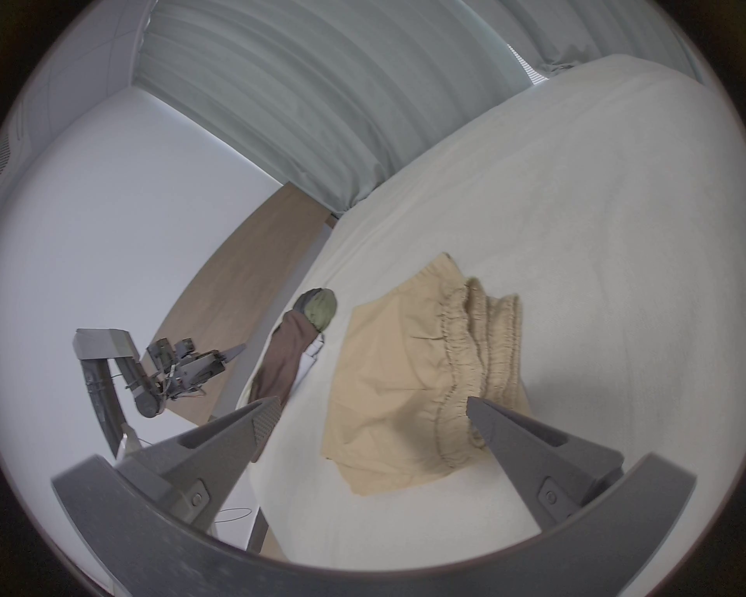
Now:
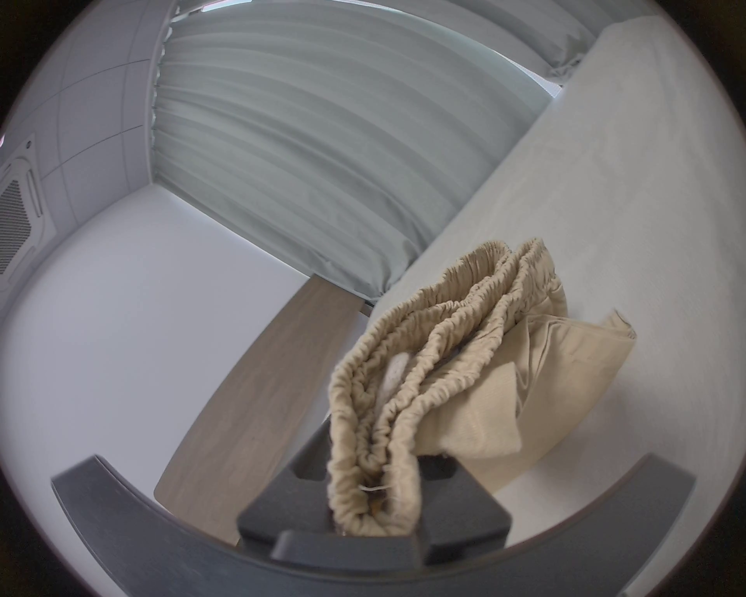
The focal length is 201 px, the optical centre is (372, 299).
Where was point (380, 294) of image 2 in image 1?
[346, 208]
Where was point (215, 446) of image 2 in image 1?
[194, 324]
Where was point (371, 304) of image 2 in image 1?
[336, 217]
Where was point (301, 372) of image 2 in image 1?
[271, 263]
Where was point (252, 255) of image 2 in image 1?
[230, 158]
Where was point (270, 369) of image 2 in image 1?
[245, 258]
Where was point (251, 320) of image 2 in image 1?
[228, 216]
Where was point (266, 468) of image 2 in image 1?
[238, 341]
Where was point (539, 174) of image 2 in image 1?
[484, 135]
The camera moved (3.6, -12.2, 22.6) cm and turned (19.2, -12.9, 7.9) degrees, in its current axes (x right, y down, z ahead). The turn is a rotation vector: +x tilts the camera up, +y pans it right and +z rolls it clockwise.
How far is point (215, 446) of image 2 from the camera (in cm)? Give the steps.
In image 1: (194, 324)
Lens distortion: too large to triangulate
Estimated depth ≈ 57.3 cm
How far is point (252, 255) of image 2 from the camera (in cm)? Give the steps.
In image 1: (230, 158)
Lens distortion: too large to triangulate
Estimated depth ≈ 126.3 cm
